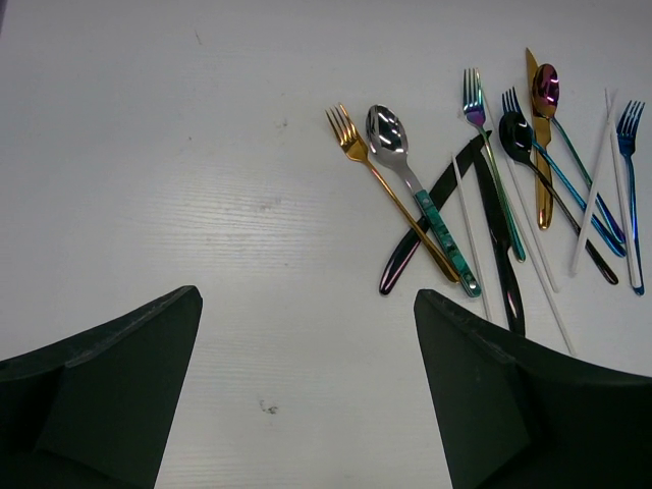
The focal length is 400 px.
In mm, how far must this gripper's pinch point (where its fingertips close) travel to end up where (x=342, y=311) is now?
223

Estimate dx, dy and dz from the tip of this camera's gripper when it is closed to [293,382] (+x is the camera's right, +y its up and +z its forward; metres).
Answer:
(-0.019, -0.099, 0.201)

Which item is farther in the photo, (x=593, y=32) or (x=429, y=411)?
(x=593, y=32)

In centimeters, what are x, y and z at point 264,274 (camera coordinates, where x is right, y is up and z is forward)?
(-5.3, -2.2, 36.8)

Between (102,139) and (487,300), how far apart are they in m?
0.402

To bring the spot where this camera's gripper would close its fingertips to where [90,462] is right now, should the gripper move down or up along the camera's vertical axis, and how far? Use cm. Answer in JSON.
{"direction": "down", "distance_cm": 2.6}

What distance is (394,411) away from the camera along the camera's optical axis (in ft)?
1.161

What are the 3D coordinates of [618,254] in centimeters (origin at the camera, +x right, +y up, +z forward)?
(30.9, -0.3, 40.9)

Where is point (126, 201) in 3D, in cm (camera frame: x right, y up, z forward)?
(-18.2, 4.7, 36.9)

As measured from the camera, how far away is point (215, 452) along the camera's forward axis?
0.331m

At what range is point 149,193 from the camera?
37.3 cm

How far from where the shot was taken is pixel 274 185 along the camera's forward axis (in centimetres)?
38.7

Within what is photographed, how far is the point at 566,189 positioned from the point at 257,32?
371mm

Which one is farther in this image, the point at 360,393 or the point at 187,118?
the point at 187,118

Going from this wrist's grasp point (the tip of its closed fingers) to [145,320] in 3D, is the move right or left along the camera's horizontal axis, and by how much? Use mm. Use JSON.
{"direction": "left", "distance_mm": 42}

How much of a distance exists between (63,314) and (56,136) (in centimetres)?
17.0

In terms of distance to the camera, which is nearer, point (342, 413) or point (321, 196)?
point (342, 413)

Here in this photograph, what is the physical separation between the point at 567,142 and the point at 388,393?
331 mm

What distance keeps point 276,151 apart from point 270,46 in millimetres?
121

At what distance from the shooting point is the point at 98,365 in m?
0.083

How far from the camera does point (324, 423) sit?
345mm

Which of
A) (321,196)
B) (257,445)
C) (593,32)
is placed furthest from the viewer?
(593,32)

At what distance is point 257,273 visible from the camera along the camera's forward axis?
367 mm

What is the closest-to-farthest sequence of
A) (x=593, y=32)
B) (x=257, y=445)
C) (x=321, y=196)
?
(x=257, y=445), (x=321, y=196), (x=593, y=32)

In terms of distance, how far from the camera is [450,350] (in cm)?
11.0

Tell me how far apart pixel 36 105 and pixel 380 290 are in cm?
37.6

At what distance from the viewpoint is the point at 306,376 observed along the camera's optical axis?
0.352m
